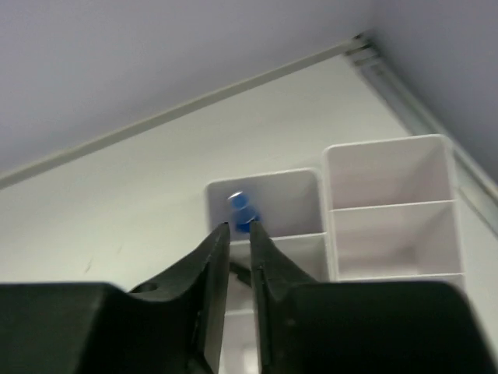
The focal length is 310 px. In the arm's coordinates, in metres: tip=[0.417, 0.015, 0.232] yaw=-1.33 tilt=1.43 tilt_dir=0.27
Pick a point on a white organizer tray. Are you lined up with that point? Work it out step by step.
White organizer tray: pixel (376, 221)
Going straight down, the gripper lands at: (287, 308)
Offset right in the picture ≈ 0.088 m
Offset up in the picture ≈ 0.051 m
Picture right, in the arm's axes = (cos(yaw), sin(yaw)) = (cos(-1.33), sin(-1.33)) = (0.238, -0.971)
Picture up, in the arm's axes = (-sin(yaw), cos(yaw)) = (0.971, 0.238)
Move = offset right · picture right + offset up · picture up = 0.088 · (0.238, -0.971) + 0.051 · (0.971, 0.238) = (0.070, -0.073) m
New position = tip + move = (0.417, 0.015) + (0.070, -0.073) = (0.487, -0.058) m
Length of the move = √(0.070² + (-0.073)²) = 0.101 m
Lined up (within 0.02 m)? 0.101 ≥ 0.02, so no
